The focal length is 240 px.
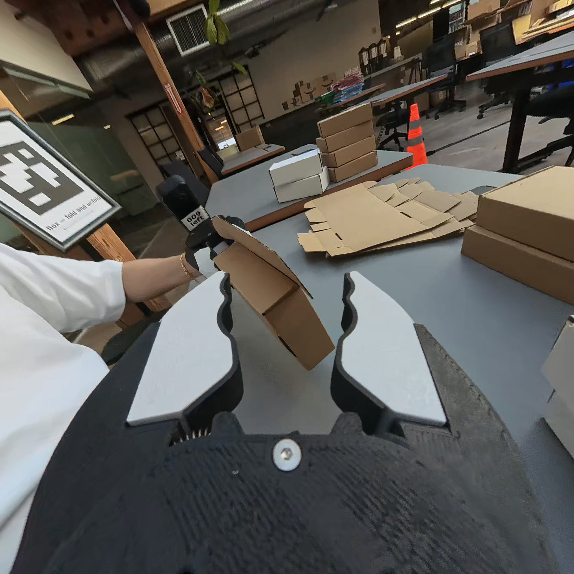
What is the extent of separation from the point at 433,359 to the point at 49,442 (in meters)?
0.378

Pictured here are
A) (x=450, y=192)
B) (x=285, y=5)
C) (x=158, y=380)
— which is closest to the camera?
(x=158, y=380)

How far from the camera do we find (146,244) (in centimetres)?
408.4

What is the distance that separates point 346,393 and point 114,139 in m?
6.734

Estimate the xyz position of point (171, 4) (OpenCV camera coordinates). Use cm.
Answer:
(-180.0, -441.4, 376.1)

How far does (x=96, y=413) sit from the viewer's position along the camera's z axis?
0.200 feet

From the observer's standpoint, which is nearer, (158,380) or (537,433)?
(158,380)

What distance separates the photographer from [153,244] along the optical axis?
3.990 m

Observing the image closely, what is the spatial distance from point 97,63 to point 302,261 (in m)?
6.263

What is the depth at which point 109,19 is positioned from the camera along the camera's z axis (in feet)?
12.265

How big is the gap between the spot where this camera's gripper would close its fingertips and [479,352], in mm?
236

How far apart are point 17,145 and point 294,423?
2.868 feet

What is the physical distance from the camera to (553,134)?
2.281m

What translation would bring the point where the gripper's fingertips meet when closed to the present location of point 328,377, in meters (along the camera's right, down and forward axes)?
(0.048, 0.113, 0.136)

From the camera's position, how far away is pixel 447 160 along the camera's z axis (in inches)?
107.19

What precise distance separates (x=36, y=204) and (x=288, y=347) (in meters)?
0.723

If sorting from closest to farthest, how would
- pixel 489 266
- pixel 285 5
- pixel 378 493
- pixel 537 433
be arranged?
pixel 378 493 → pixel 537 433 → pixel 489 266 → pixel 285 5

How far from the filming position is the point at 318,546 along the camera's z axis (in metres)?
0.039

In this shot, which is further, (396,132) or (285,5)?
(285,5)

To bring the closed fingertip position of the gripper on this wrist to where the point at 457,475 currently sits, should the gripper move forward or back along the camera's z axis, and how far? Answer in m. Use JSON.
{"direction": "back", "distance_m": 0.095}

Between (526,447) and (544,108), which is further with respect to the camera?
(544,108)

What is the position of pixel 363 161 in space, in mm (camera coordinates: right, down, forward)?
(246, -401, 771)

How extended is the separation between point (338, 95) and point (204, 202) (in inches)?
145.07

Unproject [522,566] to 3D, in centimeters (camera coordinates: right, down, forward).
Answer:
(3.9, 4.6, 4.0)

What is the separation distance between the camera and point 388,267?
40.5 centimetres

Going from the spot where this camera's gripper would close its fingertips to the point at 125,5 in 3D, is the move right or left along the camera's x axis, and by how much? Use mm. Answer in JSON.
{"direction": "left", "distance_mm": 2438}

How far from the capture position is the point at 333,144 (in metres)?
0.740
